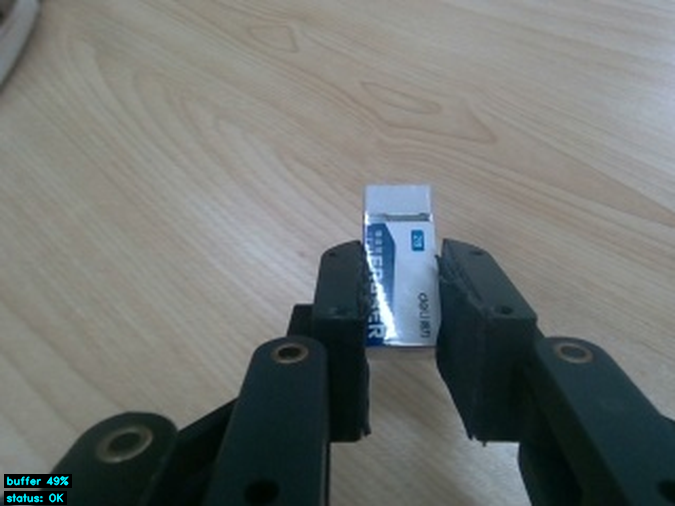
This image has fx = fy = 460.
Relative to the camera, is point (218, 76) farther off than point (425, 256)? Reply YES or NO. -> YES
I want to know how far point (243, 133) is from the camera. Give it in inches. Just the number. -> 7.3
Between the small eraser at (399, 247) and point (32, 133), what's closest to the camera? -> small eraser at (399, 247)
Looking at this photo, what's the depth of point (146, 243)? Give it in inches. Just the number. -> 6.6
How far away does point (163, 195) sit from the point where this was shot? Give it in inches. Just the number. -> 7.0
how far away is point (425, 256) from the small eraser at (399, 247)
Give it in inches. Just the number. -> 0.2
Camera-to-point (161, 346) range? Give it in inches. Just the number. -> 5.8
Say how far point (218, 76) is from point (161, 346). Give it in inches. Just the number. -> 4.8
